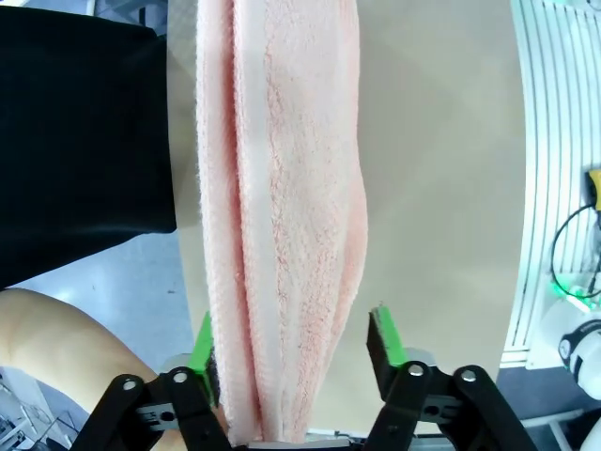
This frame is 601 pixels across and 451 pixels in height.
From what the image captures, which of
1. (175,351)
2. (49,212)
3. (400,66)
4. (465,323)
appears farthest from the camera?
(175,351)

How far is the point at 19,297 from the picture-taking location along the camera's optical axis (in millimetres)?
298

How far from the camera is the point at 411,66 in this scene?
0.45 metres

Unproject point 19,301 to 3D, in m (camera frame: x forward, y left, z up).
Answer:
(0.292, 0.322, -0.080)

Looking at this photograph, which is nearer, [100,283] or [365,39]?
[365,39]

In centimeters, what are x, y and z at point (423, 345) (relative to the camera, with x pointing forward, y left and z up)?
(54.5, -21.4, -19.8)

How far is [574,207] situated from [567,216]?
2.6 centimetres

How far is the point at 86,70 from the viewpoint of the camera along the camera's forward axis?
368 mm

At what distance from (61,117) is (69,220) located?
13.7cm

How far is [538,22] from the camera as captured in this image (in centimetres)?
48.1

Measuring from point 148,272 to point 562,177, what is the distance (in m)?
1.82

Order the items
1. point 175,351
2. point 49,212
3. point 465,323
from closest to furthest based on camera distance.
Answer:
1. point 49,212
2. point 465,323
3. point 175,351

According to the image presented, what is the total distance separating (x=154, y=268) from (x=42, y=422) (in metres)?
3.00

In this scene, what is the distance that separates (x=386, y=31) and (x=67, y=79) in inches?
18.06

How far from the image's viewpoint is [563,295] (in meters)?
0.57

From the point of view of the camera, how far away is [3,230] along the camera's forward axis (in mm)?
290

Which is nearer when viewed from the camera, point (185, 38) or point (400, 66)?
point (400, 66)

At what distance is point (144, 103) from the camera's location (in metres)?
0.50

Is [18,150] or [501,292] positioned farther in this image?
[501,292]

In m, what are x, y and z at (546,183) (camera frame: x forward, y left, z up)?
(0.559, -0.497, 0.096)

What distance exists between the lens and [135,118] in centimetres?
47.8

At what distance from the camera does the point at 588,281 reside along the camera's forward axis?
1.829 ft

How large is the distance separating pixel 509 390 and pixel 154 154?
199.6 cm
